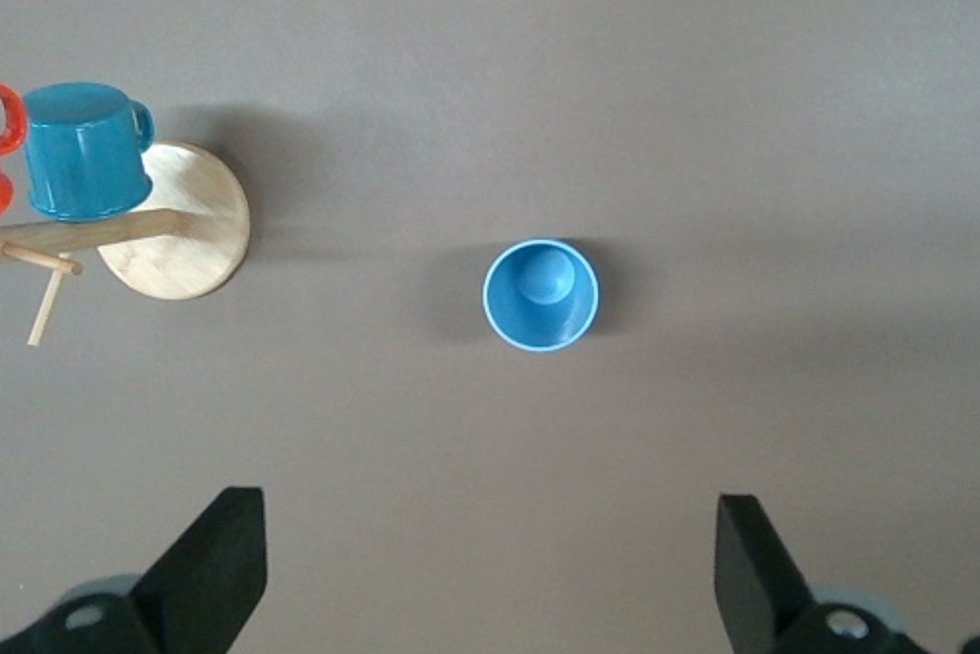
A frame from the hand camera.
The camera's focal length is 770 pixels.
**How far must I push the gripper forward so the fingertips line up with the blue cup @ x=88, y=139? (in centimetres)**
32.1 centimetres.

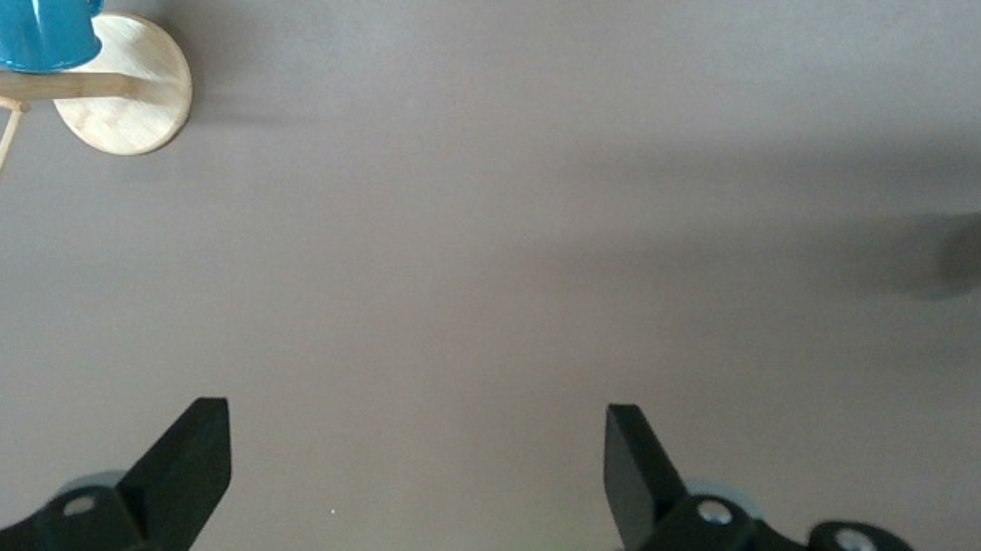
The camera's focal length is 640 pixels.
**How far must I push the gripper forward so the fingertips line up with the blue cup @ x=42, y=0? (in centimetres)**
28.8 centimetres.

